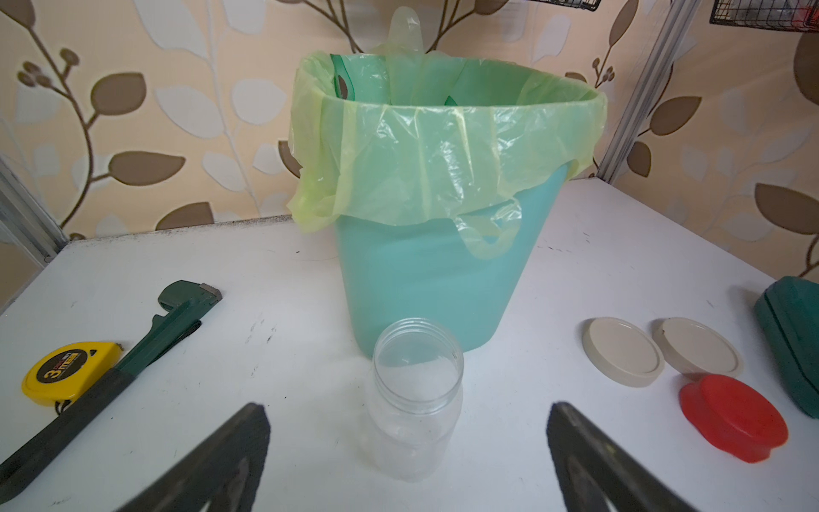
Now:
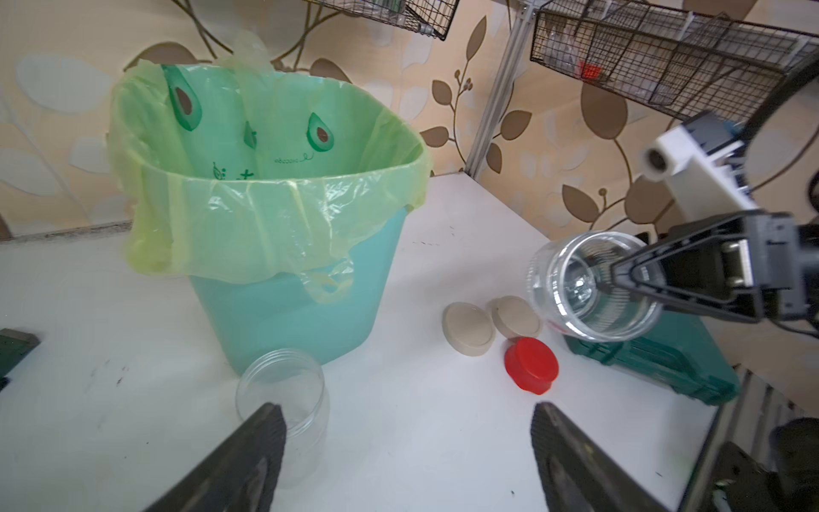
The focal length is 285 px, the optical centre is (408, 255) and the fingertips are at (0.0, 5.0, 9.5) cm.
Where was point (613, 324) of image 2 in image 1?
out of view
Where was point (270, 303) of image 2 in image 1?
[413, 264]
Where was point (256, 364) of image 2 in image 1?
[389, 330]
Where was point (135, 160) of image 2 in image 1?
[318, 94]
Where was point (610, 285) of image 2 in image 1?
out of view
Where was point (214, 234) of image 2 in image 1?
[377, 167]
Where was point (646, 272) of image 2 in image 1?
out of view
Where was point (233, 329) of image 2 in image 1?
[369, 295]
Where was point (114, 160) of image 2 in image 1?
[299, 105]
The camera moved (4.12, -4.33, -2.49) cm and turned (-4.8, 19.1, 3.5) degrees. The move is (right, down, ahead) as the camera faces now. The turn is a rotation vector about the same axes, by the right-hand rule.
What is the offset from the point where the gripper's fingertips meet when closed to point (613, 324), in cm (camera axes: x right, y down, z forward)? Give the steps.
Same point in image 1: out of view, so can't triangulate
Depth: about 22.4 cm
Right of the camera: about 16.1 cm
Down from the camera: about 5.1 cm
From the fingertips = (right, down, depth) - fingertips = (16.1, 5.1, 22.4) - (0.0, 5.0, 9.5) = (16.1, 0.1, 12.9) cm
If I closed now, would that point be between the fingertips? no
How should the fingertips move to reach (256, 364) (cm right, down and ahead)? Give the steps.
Same point in image 1: (389, 330)
Lens distortion: small
Corrected for the turn = (389, 330) rotated by (4.8, -19.1, -3.5) degrees = (293, 314)
Shift in y = 314 - 364 = -50 px
Pixels from centre = 314 - 255 = 59 px
Depth = (focal length * move down - pixels from centre * move ahead) / shift = (285 * (-4.33) - 59 * (-2.49)) / (-50) = (-1234.05 - (-146.91)) / (-50) = -1087.14 / (-50) = 21.7 cm
Right of the camera: about -11.7 cm
Down from the camera: about 7.7 cm
From the fingertips = (right, down, depth) - fingertips = (-11.7, 7.7, 21.7) - (0.0, 5.0, 9.5) = (-11.7, 2.7, 12.2) cm
If I closed now, would that point be between the fingertips? no
